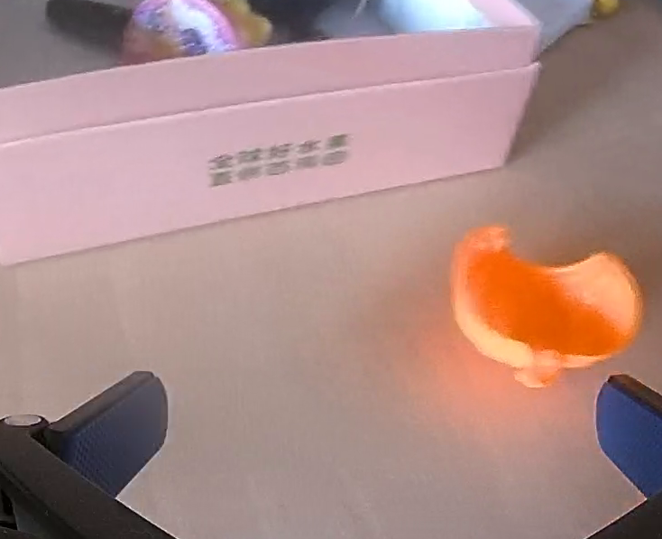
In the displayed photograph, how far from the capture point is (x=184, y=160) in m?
0.208

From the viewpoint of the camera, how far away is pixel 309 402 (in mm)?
198

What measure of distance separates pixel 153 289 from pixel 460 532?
121 mm

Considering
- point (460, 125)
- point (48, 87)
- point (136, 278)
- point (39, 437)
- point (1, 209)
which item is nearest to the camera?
point (39, 437)

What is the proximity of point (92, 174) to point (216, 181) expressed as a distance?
0.138ft

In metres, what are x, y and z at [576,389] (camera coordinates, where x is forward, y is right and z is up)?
(0.209, 0.080, -0.040)

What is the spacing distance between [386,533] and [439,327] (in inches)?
2.89

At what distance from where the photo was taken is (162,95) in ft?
0.620

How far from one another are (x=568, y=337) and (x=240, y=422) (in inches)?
3.97

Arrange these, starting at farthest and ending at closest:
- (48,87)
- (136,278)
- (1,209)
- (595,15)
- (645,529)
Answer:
(595,15) → (136,278) → (1,209) → (48,87) → (645,529)

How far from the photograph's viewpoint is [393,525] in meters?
0.175

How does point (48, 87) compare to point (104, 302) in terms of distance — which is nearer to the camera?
point (48, 87)

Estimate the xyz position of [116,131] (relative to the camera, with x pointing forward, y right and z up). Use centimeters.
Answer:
(18.9, -6.3, 4.0)

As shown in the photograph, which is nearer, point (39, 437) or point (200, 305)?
point (39, 437)

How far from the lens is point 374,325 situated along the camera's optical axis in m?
0.218

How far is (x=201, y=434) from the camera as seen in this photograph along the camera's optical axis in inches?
7.35

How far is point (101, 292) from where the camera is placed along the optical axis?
0.213 meters

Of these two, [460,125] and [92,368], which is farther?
[460,125]

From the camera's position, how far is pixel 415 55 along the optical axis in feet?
0.695

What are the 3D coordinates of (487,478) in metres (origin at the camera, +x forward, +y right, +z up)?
(0.187, 0.045, -0.061)

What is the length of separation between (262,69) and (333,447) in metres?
0.112

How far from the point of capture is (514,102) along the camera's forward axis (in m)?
0.245

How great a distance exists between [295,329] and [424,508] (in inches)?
2.72
